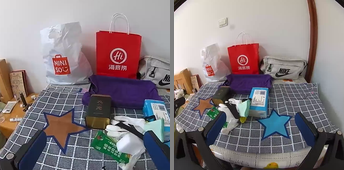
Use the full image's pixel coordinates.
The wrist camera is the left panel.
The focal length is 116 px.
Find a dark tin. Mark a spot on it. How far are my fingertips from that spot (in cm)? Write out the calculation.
Where the fingertips would meet: at (95, 128), depth ≈ 13.1 cm
Dark tin: at (99, 112), depth ≈ 36.8 cm
Forward = object depth - fingertip depth = 36.8 - 13.1 = 23.7 cm
Right of the fingertips ≈ 1.2 cm
Down from the fingertips ≈ 1.0 cm
Total distance = √(forward² + right² + down²) = √(23.7² + 1.2² + 1.0²) = 23.8 cm
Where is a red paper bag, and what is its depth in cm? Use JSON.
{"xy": [118, 54], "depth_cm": 54.8}
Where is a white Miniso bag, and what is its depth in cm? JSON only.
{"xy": [63, 55], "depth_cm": 48.2}
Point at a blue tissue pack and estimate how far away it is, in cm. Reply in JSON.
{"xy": [157, 115], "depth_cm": 35.8}
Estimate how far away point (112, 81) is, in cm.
61.8
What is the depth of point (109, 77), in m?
0.62
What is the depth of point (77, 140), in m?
0.35
